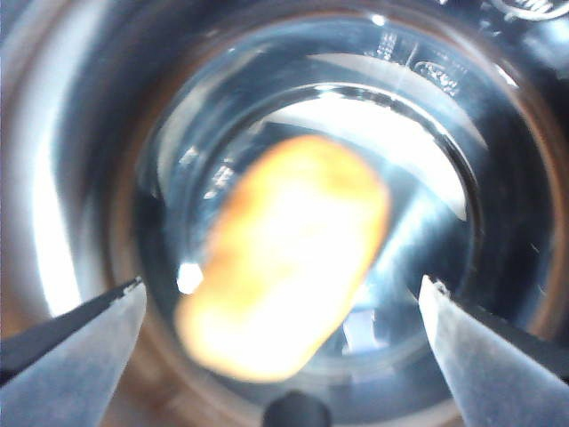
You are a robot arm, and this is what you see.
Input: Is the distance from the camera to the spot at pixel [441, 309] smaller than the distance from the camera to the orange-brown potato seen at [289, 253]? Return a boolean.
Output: true
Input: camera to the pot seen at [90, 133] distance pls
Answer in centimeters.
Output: 15.8 cm
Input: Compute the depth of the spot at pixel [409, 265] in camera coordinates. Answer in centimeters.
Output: 19.6 cm
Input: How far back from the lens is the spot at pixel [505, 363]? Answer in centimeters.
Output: 6.8 cm
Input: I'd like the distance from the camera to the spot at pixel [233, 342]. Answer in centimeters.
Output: 15.5 cm
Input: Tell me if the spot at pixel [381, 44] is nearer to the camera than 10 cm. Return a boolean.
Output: false
